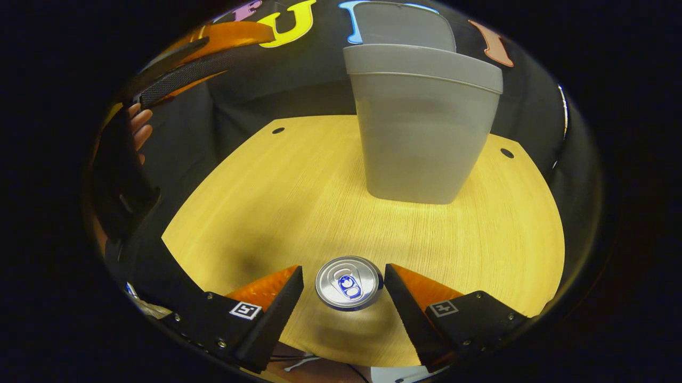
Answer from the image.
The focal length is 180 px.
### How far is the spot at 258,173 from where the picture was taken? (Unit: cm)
about 34.5 cm

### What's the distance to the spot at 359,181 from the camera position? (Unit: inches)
about 11.5 in

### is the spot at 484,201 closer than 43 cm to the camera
yes

